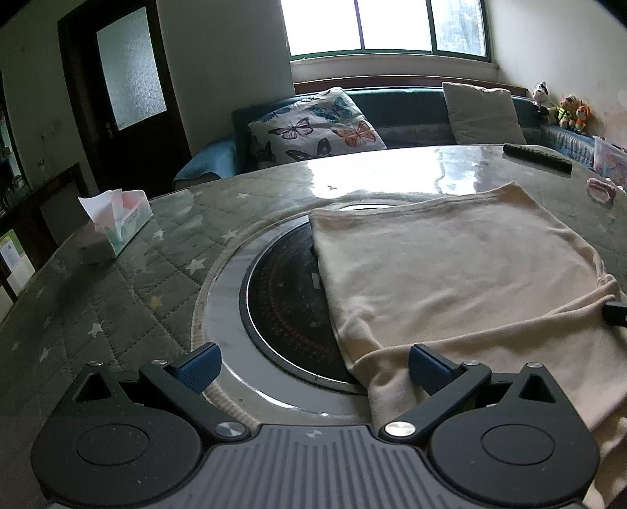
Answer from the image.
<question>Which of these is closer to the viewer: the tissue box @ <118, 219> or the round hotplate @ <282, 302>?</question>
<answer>The nearer one is the round hotplate.</answer>
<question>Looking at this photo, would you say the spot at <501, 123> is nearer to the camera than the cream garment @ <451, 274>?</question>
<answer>no</answer>
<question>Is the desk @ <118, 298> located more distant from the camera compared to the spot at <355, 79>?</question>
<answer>no</answer>
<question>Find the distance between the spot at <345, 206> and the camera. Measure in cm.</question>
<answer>Around 34.5 cm.</answer>
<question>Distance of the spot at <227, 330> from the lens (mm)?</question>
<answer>I'd estimate 220 mm.</answer>
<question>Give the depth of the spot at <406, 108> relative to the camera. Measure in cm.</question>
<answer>Estimated at 154.9 cm.</answer>
